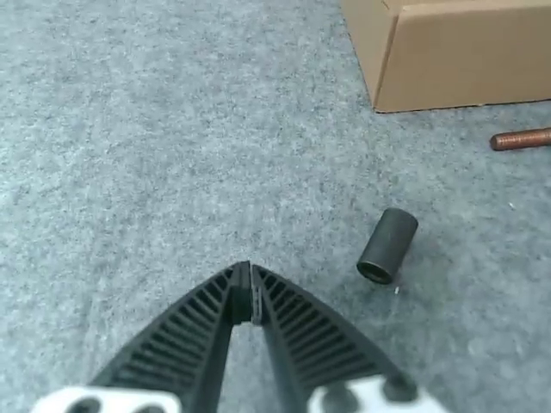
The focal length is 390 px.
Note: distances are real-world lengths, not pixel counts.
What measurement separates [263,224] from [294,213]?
0.060 ft

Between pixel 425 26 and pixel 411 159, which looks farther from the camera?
pixel 411 159

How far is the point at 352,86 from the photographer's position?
25.8 cm

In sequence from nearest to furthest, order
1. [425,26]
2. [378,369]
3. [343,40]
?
[378,369] → [425,26] → [343,40]

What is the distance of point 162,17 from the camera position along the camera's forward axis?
301 mm

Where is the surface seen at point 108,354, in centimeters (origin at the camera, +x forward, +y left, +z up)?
(17.4, 7.4, -6.6)

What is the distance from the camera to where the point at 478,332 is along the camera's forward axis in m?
0.174

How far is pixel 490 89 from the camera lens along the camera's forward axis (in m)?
0.233

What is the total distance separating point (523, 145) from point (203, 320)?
0.211 metres

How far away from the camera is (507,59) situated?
21.4cm

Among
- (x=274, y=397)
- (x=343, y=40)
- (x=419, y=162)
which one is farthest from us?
(x=343, y=40)

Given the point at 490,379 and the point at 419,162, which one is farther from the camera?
the point at 419,162

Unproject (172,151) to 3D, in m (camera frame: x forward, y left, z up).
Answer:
(0.233, 0.061, 0.033)

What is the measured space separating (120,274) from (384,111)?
17.9 centimetres

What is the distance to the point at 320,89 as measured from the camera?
0.257m

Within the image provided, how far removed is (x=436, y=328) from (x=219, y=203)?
12.3 centimetres

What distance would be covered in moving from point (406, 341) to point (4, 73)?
0.310 meters

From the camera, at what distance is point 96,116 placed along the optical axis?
249 millimetres

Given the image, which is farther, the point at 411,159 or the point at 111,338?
the point at 411,159

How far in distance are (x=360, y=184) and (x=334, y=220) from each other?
0.092 feet

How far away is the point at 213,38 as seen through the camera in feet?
0.943

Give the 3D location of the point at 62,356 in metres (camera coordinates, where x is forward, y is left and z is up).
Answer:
(0.174, 0.095, -0.067)

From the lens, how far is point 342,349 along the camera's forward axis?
0.290 ft
